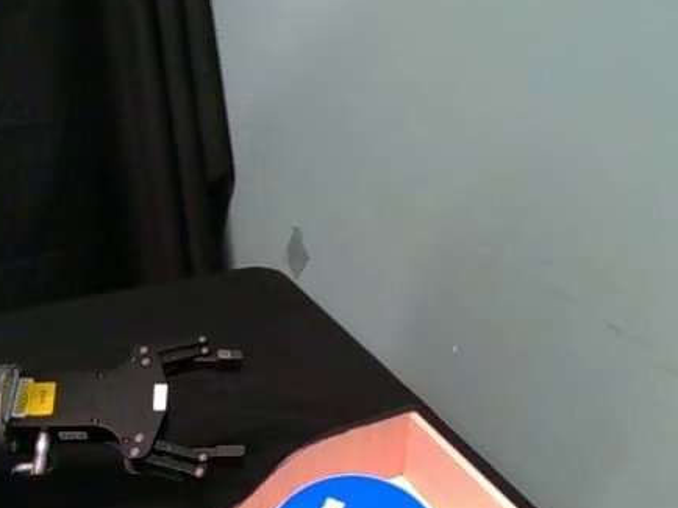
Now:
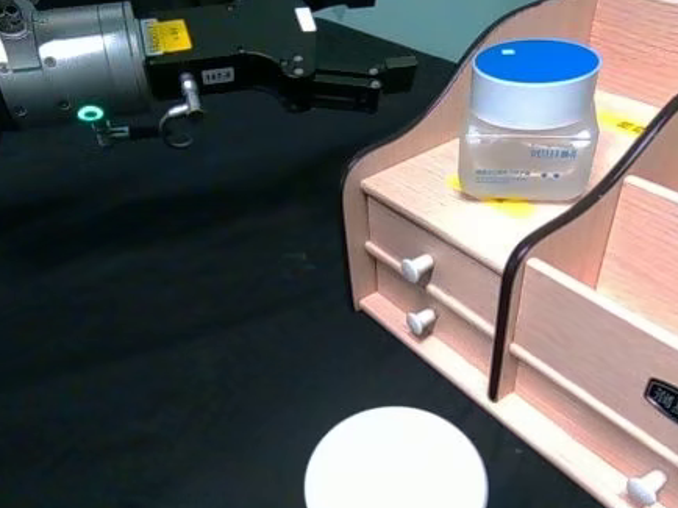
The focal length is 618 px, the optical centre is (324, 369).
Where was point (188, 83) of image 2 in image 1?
[41, 444]
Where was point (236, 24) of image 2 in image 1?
[100, 393]
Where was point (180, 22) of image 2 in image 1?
[52, 385]
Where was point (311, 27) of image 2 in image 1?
[162, 406]
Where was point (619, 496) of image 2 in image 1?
out of view
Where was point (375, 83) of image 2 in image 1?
[200, 471]
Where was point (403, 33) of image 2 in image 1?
[341, 314]
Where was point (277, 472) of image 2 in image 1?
out of view
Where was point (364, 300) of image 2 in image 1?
out of view
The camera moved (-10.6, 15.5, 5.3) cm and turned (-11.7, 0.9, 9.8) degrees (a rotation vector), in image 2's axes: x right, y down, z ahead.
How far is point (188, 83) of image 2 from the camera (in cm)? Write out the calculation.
Same point in image 1: (41, 444)
Lens distortion: small
With the camera's turn undone = (41, 444) rotated by (11.7, -0.9, -9.8) degrees = (39, 366)
Shift in y = 366 - 83 = 283 px
Pixels from centre = 366 - 369 = -3 px
Depth = (focal length * move down - pixels from centre * move ahead) / shift = (618 * 15.5 - (-3) * 5.3) / 283 = (9579 - (-15.9)) / 283 = 9594.9 / 283 = 33.9 cm
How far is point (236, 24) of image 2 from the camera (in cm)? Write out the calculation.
Same point in image 1: (100, 393)
Lens distortion: small
With the camera's turn undone = (100, 393) rotated by (11.7, -0.9, -9.8) degrees = (84, 306)
Shift in y = 306 - 24 = 282 px
Pixels from centre = 306 - 369 = -63 px
Depth = (focal length * move down - pixels from centre * move ahead) / shift = (618 * 15.5 - (-63) * 5.3) / 282 = (9579 - (-333.9)) / 282 = 9912.9 / 282 = 35.2 cm
